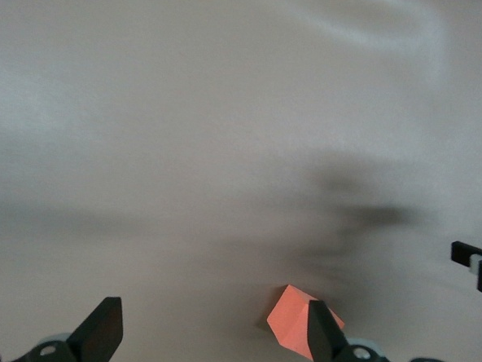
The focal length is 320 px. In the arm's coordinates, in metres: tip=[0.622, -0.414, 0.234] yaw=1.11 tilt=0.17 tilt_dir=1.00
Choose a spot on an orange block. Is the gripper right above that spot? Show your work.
Orange block: pixel (291, 320)
Going straight down, the gripper lands at: (195, 228)
Gap right in the image ≈ 0.111 m
Gap up in the image ≈ -0.110 m
Image right, in the arm's axes = (cos(yaw), sin(yaw)) = (cos(1.11), sin(1.11)) = (0.445, 0.896)
Image up, in the arm's axes = (-sin(yaw), cos(yaw)) = (-0.896, 0.445)
Move = gap right × image right + gap up × image up = 0.111 × (0.445, 0.896) + (-0.110) × (-0.896, 0.445) = (0.148, 0.051) m
New position = tip + move = (0.622, -0.414) + (0.148, 0.051) = (0.770, -0.363) m
Length of the move = √(0.148² + 0.051²) = 0.157 m
Lined up (within 0.02 m)? 0.157 ≥ 0.02, so no
